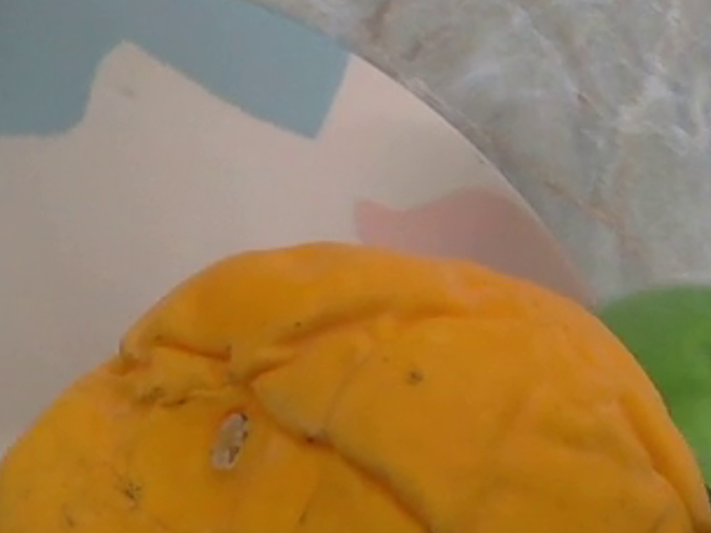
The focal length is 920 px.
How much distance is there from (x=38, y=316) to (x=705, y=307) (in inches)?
4.41

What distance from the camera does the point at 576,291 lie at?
0.702ft

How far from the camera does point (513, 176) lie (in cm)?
22.3

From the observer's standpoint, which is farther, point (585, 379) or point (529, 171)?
point (529, 171)

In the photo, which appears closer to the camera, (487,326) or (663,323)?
(487,326)

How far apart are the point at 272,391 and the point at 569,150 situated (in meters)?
0.175

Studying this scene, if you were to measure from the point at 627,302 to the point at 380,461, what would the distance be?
0.106 meters

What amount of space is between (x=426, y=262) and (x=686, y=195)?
7.59 inches

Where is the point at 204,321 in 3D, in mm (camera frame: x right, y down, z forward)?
(-14, 5, 84)

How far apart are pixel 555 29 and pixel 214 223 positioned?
0.121 metres

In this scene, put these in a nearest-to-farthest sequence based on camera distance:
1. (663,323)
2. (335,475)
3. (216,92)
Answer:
(335,475) < (663,323) < (216,92)

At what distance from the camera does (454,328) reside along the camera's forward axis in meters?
0.079

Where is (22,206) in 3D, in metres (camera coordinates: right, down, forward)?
(-0.057, -0.010, 0.154)

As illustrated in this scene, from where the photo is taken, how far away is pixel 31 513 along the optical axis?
76 mm

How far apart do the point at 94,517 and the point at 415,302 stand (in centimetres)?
3.2

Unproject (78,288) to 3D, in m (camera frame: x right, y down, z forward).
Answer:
(-0.048, 0.004, 0.157)

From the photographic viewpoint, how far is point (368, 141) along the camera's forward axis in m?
0.194

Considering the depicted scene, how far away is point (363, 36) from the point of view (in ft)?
0.685

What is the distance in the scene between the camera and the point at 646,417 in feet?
0.268

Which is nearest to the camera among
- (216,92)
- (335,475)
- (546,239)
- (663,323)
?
(335,475)

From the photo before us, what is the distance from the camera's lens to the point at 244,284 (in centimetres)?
8.5

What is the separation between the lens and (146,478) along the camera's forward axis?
76 mm

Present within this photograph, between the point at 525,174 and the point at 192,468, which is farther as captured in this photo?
the point at 525,174
